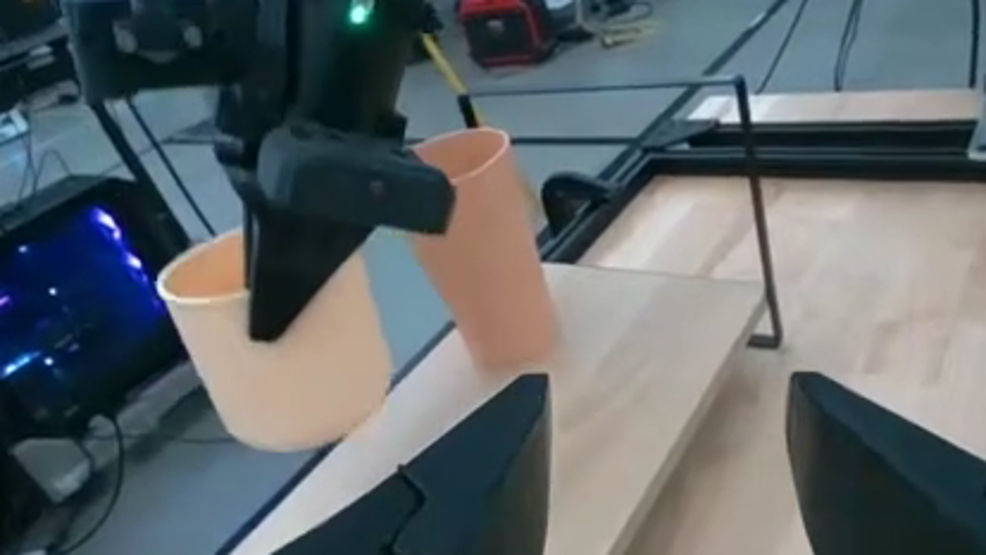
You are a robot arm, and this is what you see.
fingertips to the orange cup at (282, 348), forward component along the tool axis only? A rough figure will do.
Estimated 19cm.
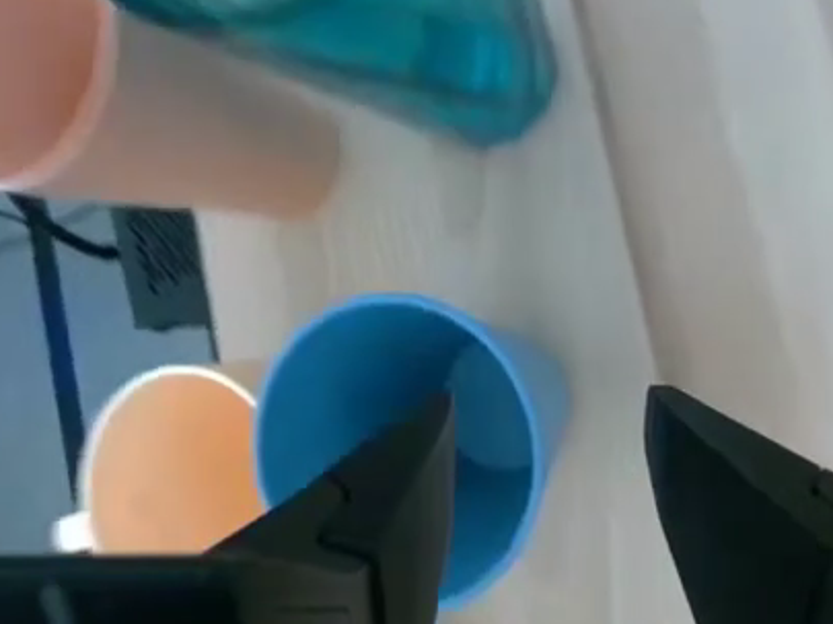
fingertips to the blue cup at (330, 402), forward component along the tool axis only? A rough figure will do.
Estimated 8cm.
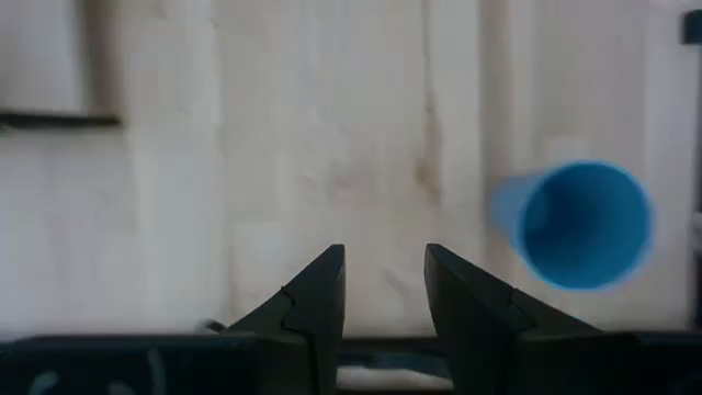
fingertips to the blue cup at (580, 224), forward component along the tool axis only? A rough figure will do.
Estimated 15cm.
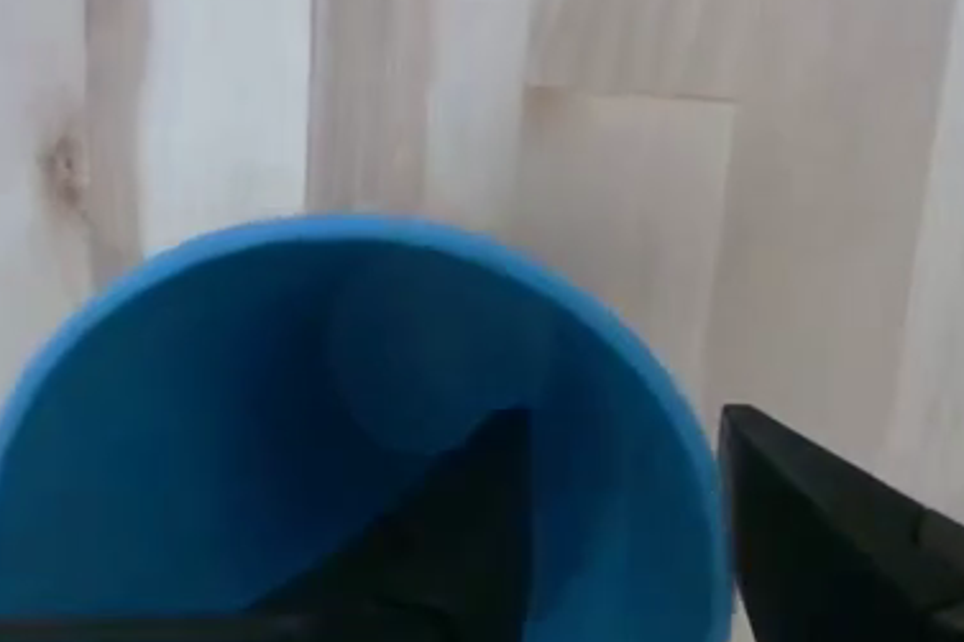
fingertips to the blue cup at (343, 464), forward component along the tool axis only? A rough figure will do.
Estimated 5cm.
